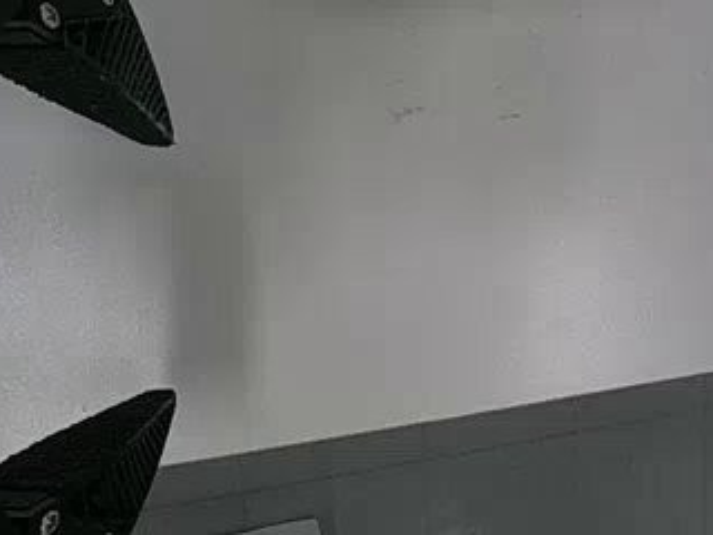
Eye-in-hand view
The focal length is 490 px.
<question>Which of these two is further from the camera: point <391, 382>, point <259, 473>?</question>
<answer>point <259, 473></answer>
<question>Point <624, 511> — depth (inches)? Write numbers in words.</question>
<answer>forty-eight inches</answer>
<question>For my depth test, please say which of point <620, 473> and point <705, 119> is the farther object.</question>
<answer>point <620, 473></answer>
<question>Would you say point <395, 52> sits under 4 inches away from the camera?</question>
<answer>nope</answer>
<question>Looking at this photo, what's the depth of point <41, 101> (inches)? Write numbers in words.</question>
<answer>seven inches</answer>
